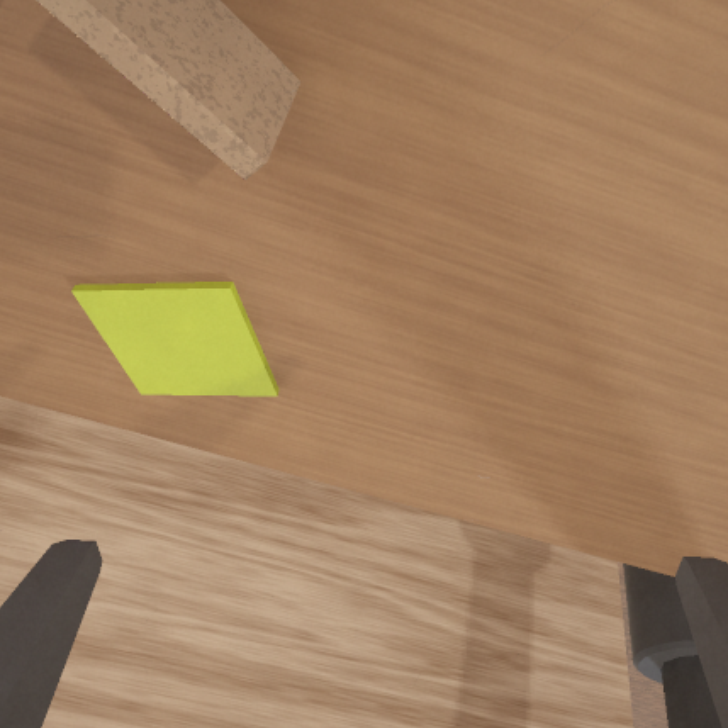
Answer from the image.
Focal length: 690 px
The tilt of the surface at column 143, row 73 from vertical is 90°.
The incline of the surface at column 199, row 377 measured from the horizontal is 0°.
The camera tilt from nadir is 51°.
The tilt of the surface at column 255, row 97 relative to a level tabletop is 90°.
